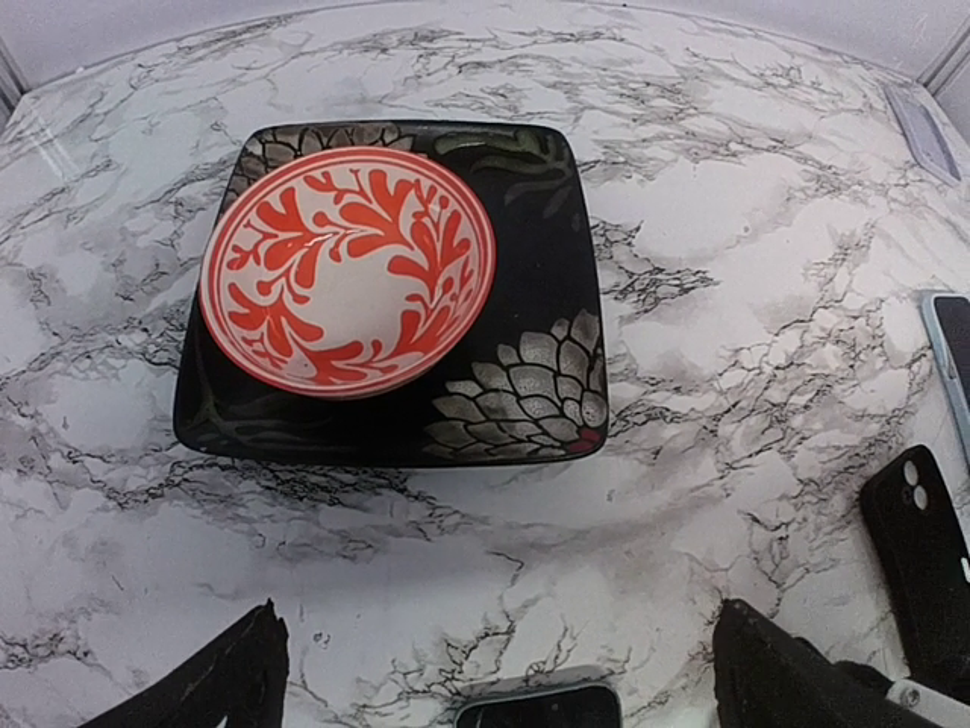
Input: How far left/right, up/down and in/out from the fingertips is the phone at (x=587, y=706)? I need it in inches.
Output: 1.5 inches to the right, 4.5 inches down and 1.7 inches forward to reach the phone at (x=587, y=706).
Input: How far forward of the tool tip is the dark square plate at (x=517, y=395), along the tool axis? I need it in inches.
Output: That'd be 5.5 inches.
Input: I need to line up with the dark square plate. How far sideways? I need it in inches.
Output: For the dark square plate: 0.3 inches to the right.
